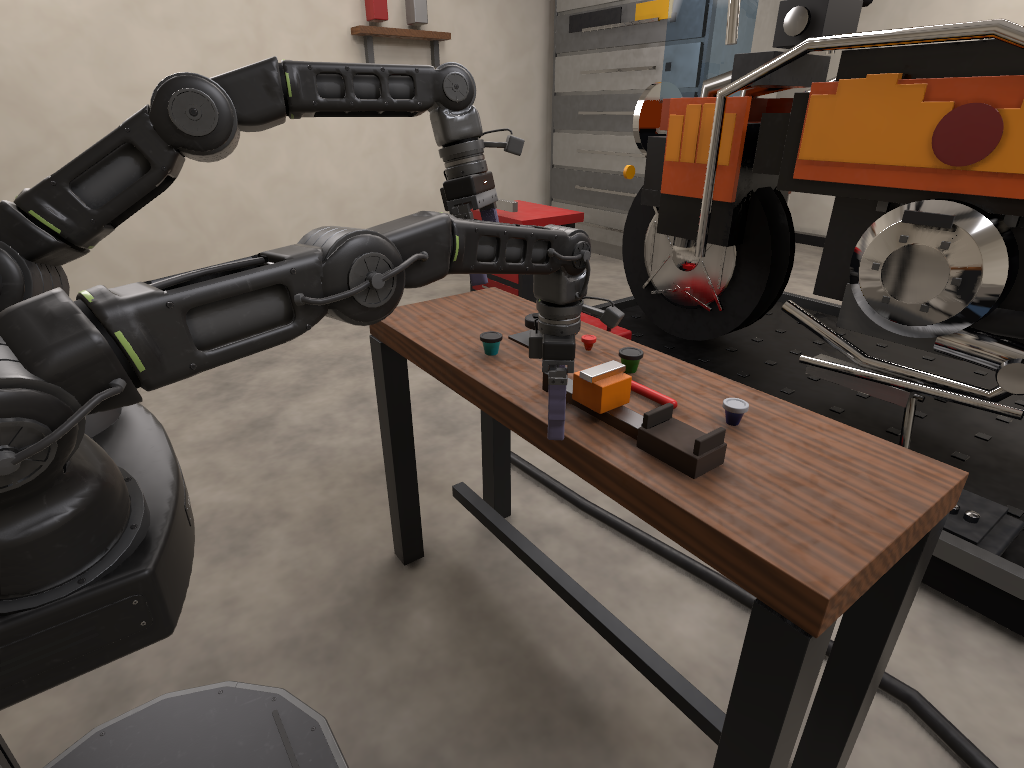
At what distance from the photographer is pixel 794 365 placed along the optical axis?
2808 mm

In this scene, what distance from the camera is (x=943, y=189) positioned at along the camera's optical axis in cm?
185.0

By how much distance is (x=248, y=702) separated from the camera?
1097mm

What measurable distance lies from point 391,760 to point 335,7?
493.1cm

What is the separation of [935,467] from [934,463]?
0.039 feet

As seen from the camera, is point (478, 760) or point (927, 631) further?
point (927, 631)

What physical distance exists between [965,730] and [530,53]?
18.970 ft

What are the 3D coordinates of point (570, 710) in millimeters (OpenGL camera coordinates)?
(137, -767, -1346)

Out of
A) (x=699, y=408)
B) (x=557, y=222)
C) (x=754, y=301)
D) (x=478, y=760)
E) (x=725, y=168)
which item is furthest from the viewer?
(x=557, y=222)

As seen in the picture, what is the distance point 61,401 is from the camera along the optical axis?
0.403 meters

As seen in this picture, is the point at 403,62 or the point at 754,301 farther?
the point at 403,62

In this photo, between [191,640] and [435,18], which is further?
[435,18]

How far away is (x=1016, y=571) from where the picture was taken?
58.00 inches

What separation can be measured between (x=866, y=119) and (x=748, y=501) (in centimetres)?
184.0

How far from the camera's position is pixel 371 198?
5025 millimetres

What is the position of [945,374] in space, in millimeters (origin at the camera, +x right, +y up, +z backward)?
(2051, 45, -2710)

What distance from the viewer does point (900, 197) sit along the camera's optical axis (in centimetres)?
196.7

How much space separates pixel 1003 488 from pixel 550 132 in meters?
5.114

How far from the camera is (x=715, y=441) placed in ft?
2.672

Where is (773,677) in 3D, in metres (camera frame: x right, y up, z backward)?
(0.318, -0.356, -0.696)

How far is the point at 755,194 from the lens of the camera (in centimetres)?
258.8

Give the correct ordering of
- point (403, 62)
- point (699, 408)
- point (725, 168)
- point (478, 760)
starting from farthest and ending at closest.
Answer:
point (403, 62) > point (725, 168) > point (478, 760) > point (699, 408)

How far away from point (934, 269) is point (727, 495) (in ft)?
5.251
